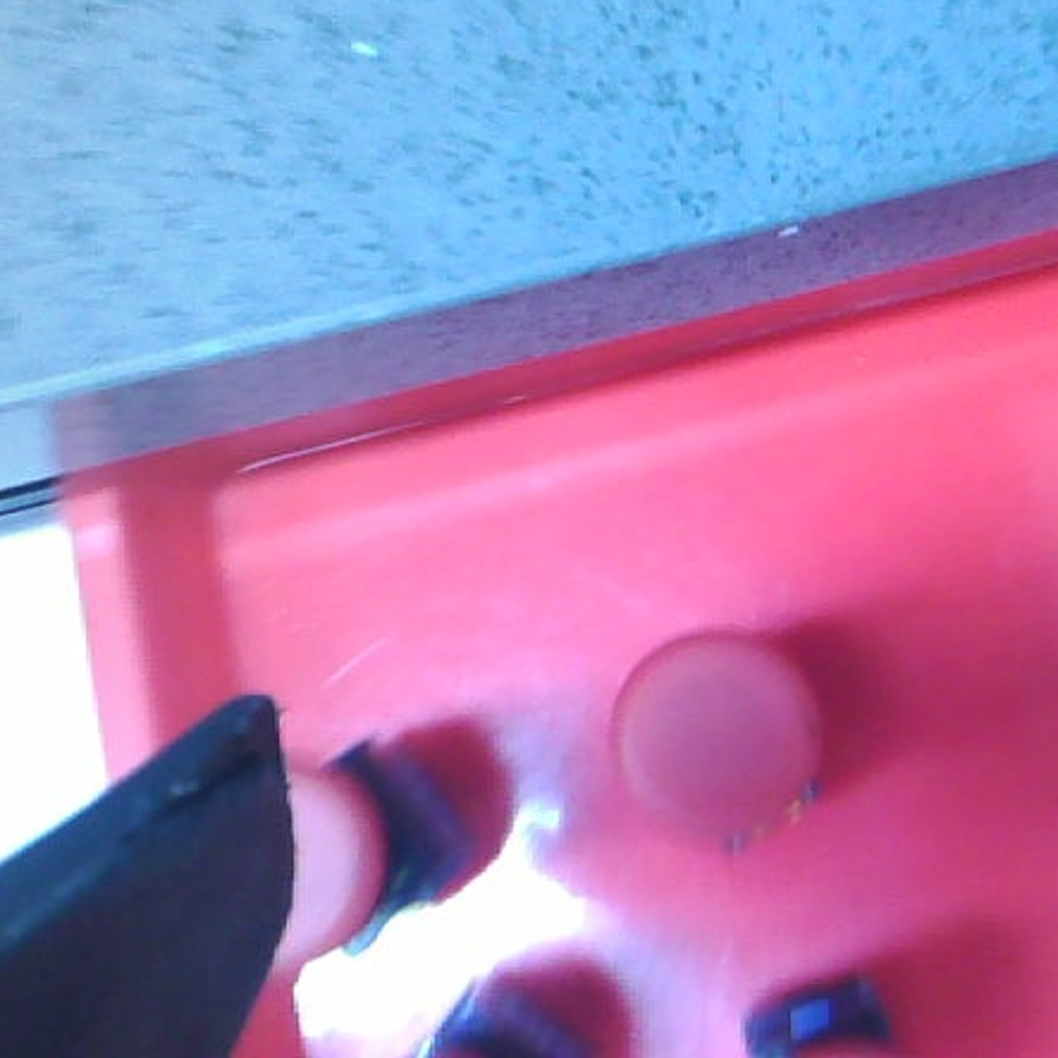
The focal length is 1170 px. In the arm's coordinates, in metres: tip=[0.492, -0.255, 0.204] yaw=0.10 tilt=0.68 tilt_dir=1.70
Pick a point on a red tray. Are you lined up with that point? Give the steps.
Red tray: at (1006, 533)
Going straight down, the gripper lands at: (732, 810)
Gap right in the image ≈ 0.070 m
Gap up in the image ≈ 0.066 m
Image right, in the arm's axes = (cos(yaw), sin(yaw)) = (cos(0.10), sin(0.10)) = (0.995, 0.100)
Image up, in the arm's axes = (-sin(yaw), cos(yaw)) = (-0.100, 0.995)
Move = gap right × image right + gap up × image up = 0.070 × (0.995, 0.100) + 0.066 × (-0.100, 0.995) = (0.063, 0.073) m
Target = tip + move = (0.492, -0.255) + (0.063, 0.073) = (0.555, -0.182) m
Distance to move = √(0.063² + 0.073²) = 0.096 m
Lined up (within 0.02 m)? 0.096 ≥ 0.02, so no
